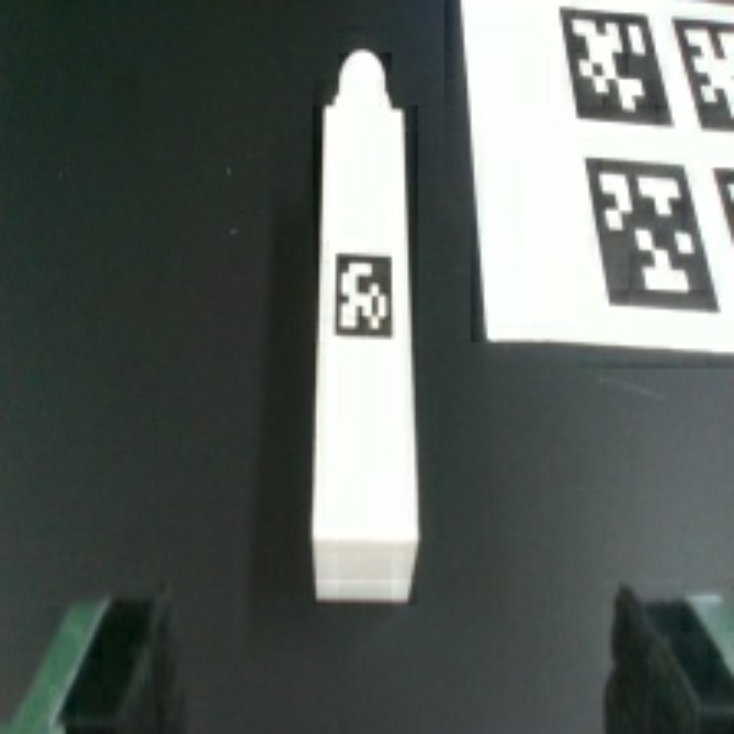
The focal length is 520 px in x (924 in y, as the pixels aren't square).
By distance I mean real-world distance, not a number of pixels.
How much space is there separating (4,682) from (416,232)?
0.17 m

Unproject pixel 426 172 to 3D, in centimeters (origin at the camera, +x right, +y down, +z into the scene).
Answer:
(2.7, -5.0, 23.5)

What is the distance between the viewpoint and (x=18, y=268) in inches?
8.30

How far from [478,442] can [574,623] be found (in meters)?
0.05

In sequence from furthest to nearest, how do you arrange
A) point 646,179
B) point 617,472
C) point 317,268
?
point 646,179 → point 317,268 → point 617,472

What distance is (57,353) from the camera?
0.653 feet

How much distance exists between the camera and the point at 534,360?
0.21 meters

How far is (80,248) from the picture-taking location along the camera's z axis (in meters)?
0.21

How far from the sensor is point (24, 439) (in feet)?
0.62

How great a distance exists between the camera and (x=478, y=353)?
0.675ft

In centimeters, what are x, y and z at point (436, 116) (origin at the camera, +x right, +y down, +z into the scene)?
(3.3, -6.7, 24.7)

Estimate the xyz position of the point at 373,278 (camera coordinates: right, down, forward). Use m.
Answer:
(0.002, -0.017, 0.178)

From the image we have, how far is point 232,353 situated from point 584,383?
13.7cm

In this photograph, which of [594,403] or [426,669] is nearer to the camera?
[426,669]

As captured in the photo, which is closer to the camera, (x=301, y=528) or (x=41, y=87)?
(x=301, y=528)

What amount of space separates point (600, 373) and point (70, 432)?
0.656 ft

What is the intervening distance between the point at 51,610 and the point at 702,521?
0.22m

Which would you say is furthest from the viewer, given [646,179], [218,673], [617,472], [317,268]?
[646,179]

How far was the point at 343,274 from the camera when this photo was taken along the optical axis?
0.584 ft

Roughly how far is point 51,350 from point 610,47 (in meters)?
0.27

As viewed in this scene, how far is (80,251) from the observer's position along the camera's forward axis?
0.21 metres

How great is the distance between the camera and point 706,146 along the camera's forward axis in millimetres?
246

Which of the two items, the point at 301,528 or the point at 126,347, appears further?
the point at 126,347
